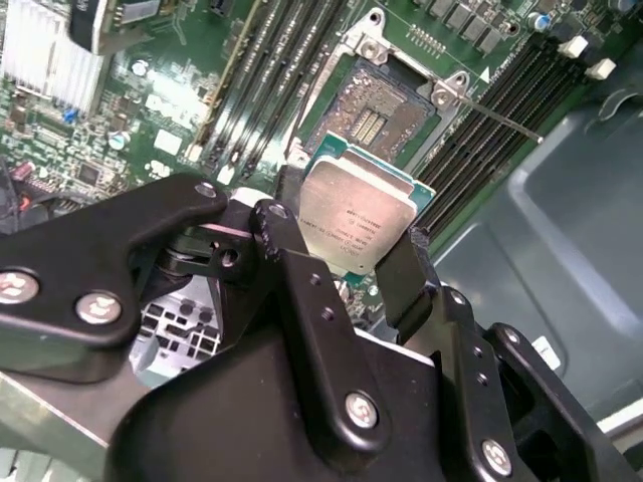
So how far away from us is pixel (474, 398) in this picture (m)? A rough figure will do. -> 0.08
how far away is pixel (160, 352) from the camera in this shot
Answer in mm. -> 227
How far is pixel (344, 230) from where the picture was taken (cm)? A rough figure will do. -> 15
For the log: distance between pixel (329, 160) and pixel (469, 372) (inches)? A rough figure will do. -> 3
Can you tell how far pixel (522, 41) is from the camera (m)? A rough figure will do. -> 0.20
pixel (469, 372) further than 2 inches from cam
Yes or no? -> yes
